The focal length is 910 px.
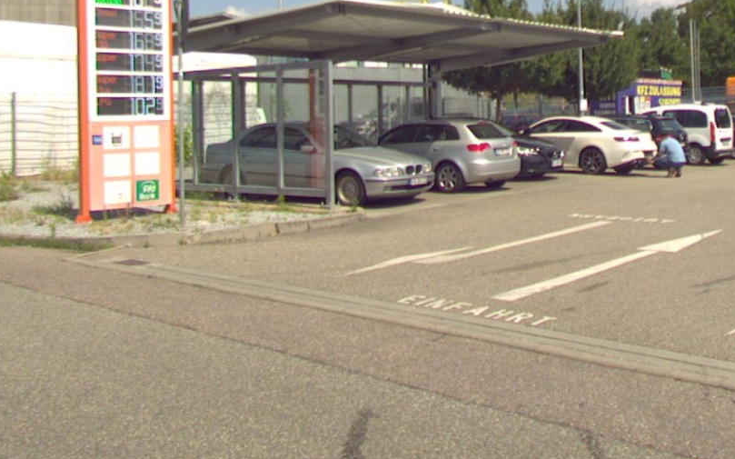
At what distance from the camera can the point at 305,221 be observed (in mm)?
13513

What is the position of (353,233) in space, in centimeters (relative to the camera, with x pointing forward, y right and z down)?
(1294, -17, 4)

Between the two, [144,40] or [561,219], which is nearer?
[561,219]

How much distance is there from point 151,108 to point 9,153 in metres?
8.77

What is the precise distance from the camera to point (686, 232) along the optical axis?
454 inches

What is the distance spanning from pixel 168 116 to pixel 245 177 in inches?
97.2

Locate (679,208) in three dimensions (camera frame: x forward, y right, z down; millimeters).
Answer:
(13869, 4906, -302)

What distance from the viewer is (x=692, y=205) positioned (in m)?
14.1

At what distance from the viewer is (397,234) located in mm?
12518

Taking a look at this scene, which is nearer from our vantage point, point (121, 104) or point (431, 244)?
point (431, 244)

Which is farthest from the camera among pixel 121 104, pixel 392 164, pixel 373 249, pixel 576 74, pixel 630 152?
pixel 576 74

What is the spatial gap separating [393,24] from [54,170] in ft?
34.0

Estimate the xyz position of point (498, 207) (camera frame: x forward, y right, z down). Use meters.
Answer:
(15.28, 2.23, -0.35)

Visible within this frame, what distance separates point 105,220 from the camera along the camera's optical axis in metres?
14.7

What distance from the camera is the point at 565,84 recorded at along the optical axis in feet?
107

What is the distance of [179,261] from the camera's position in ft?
36.6

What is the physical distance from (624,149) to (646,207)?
22.6 ft

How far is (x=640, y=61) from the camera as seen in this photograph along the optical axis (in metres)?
33.4

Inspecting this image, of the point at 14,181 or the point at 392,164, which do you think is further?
the point at 14,181

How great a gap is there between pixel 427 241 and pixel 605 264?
2998 millimetres

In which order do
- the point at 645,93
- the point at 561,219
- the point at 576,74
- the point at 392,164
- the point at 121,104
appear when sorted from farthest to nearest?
the point at 645,93
the point at 576,74
the point at 392,164
the point at 121,104
the point at 561,219

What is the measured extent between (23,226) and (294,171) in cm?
436

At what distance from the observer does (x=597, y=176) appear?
21.3m
